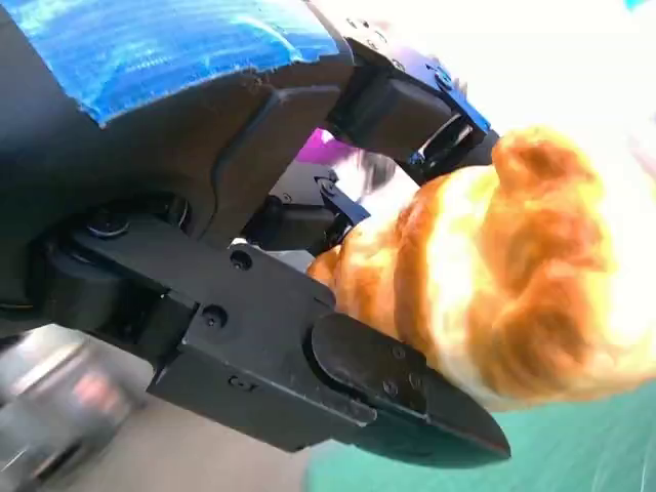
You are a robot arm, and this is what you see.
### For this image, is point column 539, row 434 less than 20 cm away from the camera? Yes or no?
No

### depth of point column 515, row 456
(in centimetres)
~27.7 cm

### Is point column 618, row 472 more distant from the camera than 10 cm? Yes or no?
Yes

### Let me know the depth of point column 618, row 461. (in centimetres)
~23.7 cm

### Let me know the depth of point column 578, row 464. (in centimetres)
~24.8 cm

